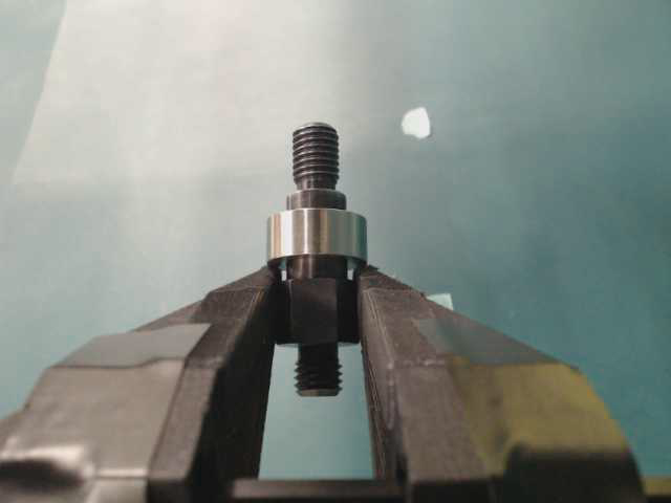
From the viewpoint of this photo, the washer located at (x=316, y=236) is 15.0 cm away.
